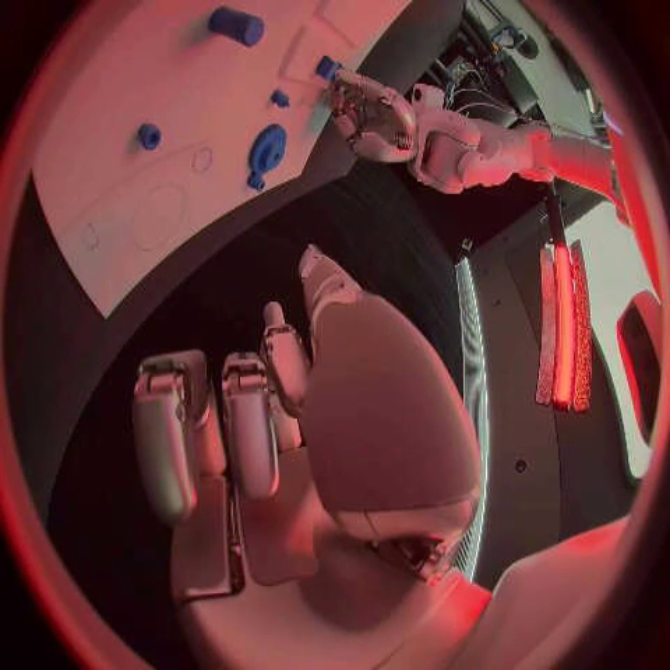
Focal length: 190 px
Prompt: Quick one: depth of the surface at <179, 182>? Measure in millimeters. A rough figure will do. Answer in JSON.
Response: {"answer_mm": 126}

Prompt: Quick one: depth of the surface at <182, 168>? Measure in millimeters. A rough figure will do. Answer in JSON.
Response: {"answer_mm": 118}

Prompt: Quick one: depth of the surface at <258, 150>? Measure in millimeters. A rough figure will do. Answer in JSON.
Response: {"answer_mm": 184}

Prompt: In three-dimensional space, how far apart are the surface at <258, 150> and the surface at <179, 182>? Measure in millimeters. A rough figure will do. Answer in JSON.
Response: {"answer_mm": 106}

